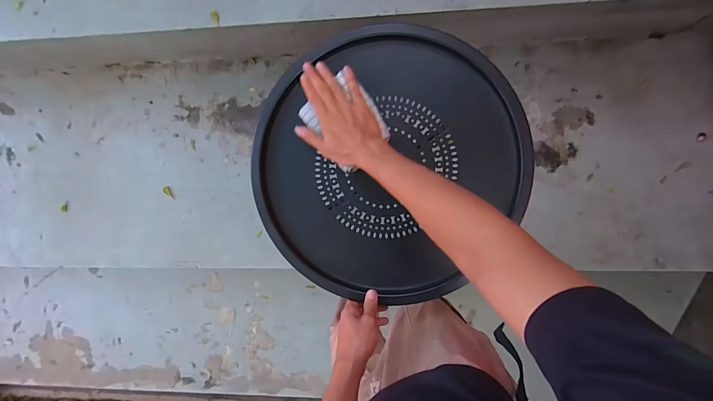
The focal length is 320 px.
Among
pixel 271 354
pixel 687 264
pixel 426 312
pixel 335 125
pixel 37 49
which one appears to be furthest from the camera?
pixel 271 354

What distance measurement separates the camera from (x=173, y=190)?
3.562ft

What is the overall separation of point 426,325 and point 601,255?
29.76 inches

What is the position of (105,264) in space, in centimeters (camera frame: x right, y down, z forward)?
(-86.5, 21.9, 112.0)

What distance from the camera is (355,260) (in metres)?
0.554

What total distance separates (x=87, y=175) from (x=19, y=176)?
263 mm

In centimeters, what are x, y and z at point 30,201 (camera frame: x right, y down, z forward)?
(-114.5, 0.5, 113.9)

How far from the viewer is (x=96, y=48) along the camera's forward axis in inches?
41.84

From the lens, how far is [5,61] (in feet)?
3.576

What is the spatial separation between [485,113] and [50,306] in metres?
1.949

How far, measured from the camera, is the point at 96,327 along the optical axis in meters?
1.454

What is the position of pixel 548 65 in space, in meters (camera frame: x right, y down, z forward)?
(0.553, -0.388, 0.936)

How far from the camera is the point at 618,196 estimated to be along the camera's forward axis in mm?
962

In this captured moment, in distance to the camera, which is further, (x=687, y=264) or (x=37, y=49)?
(x=37, y=49)

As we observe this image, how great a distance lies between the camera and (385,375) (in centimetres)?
52.0

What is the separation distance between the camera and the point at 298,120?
544 mm

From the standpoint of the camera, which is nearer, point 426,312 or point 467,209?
point 467,209

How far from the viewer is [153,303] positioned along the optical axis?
1.429 m

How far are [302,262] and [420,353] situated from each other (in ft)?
0.774

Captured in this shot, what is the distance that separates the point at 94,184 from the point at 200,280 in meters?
0.544

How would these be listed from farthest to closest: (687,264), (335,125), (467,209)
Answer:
(687,264)
(335,125)
(467,209)

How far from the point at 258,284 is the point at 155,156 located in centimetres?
63.9
